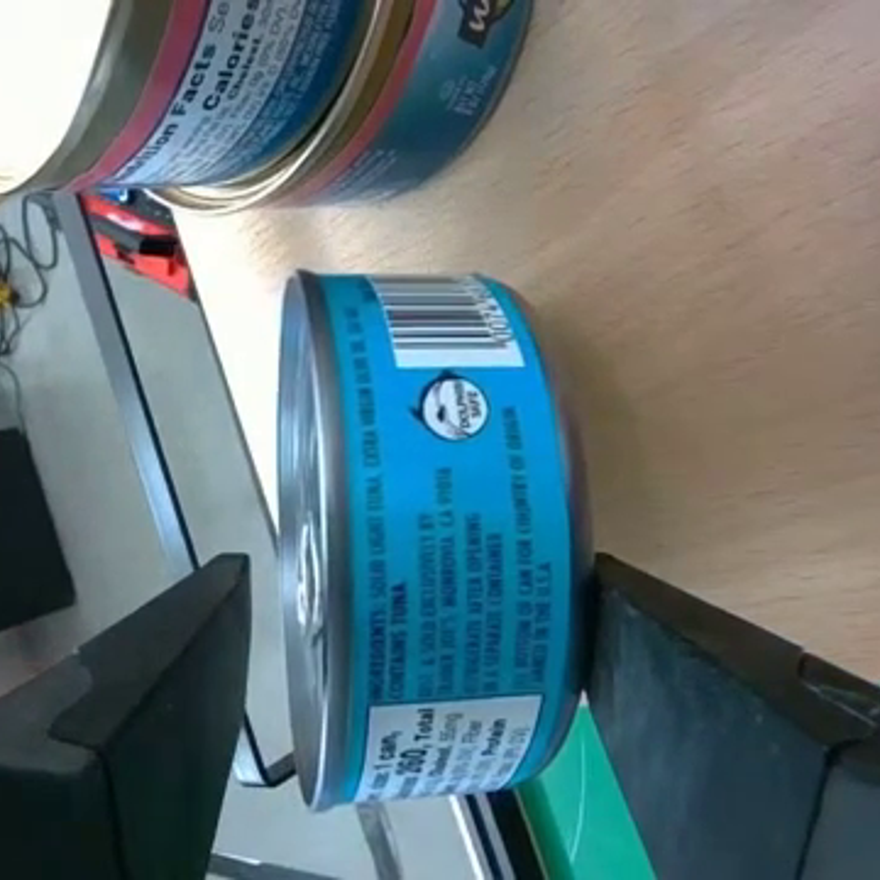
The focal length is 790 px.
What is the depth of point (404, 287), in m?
0.111
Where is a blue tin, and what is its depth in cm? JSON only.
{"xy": [436, 539], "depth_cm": 9.3}
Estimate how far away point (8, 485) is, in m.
2.395
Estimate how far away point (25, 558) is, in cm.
235.9
